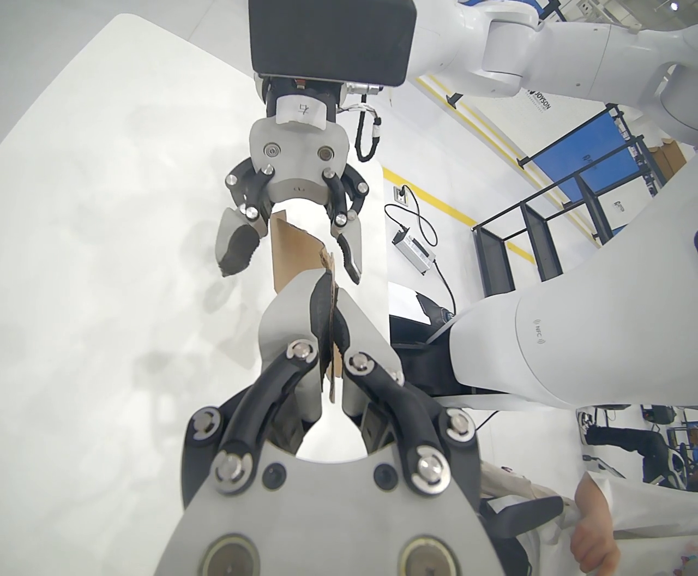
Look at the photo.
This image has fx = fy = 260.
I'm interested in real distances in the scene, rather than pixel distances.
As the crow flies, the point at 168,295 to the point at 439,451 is 342mm.
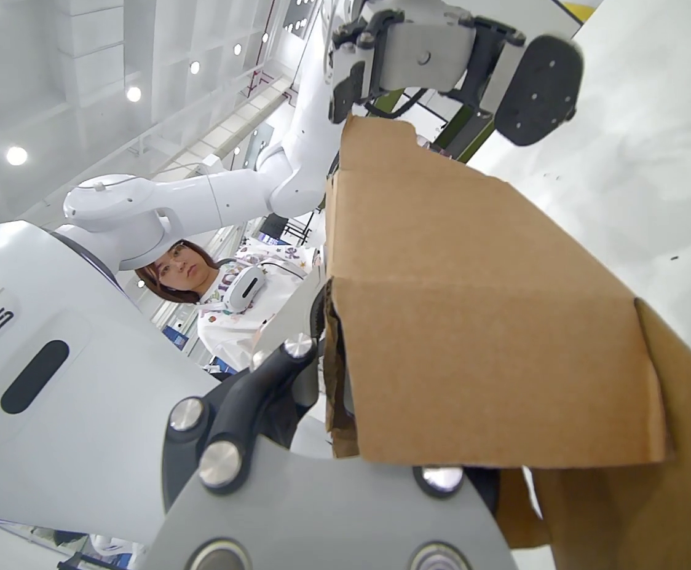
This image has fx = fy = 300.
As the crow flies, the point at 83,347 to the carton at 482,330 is 370mm.
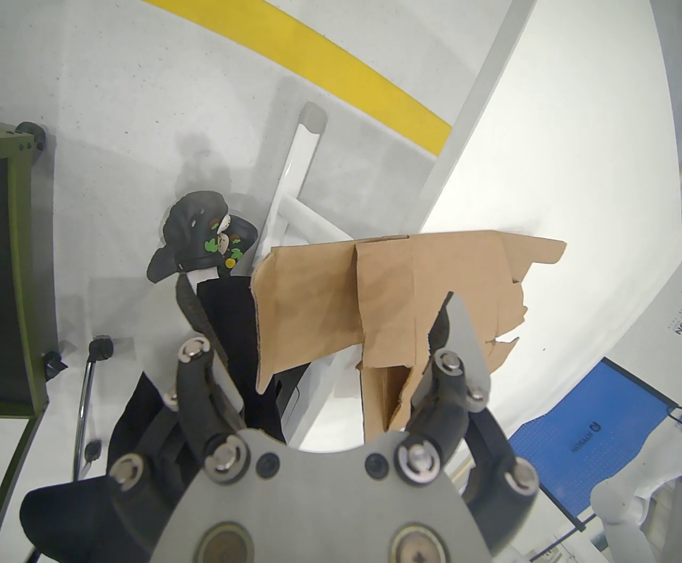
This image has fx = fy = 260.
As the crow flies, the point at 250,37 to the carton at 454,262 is 691mm.
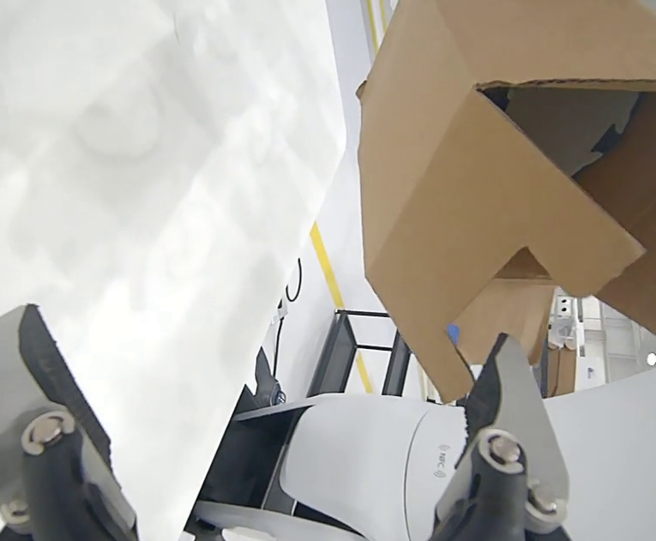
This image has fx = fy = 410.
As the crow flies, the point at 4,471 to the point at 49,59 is 231mm.
